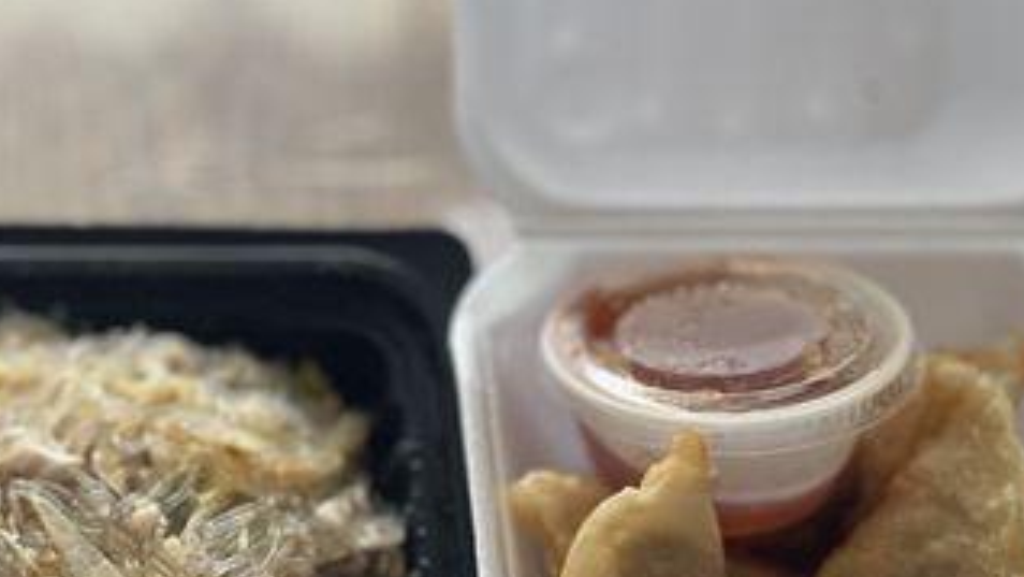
depth of the clear plastic sauce cup located at (735, 375) (millimeters): 423
depth of pixel (780, 575) (millimeters): 429
depth of pixel (394, 568) (millimeters): 444
